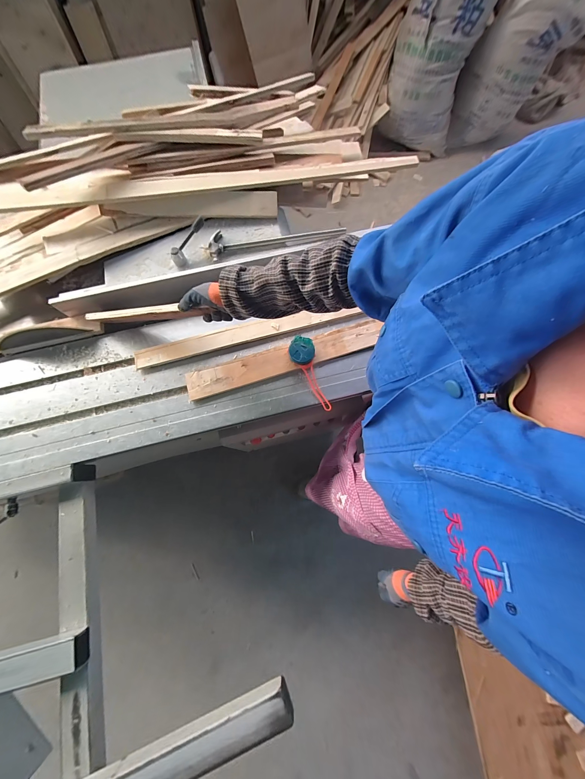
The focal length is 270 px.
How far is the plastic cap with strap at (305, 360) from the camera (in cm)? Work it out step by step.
Edge pixels: (303, 336), (325, 410)
True size ≈ 18.9 cm
Size in pixels = √((325 - 303)² + (410 - 336)²) = 77 px
Distance = focal length × true size / size in pixels = 270 × 18.9 / 77 = 66.3 cm
